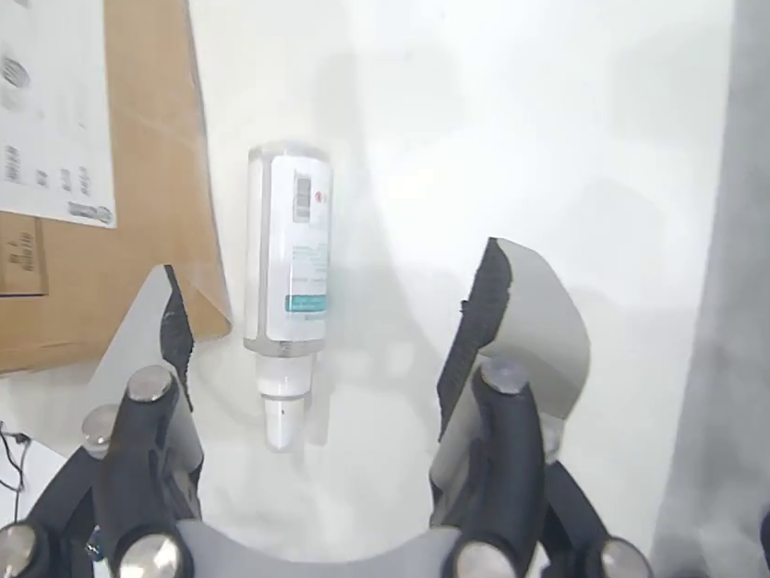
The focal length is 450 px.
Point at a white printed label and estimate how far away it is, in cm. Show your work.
Position in the image: (301, 184)
Endpoints: (296, 339), (301, 157)
Size in the image = √((301 - 296)² + (339 - 157)²) = 182 px
True size ≈ 8.6 cm
Distance from the camera = focal length × true size / size in the image = 450 × 8.6 / 182 = 21.3 cm
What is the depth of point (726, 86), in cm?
15.1
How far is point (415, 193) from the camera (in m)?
0.205
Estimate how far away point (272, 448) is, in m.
0.224
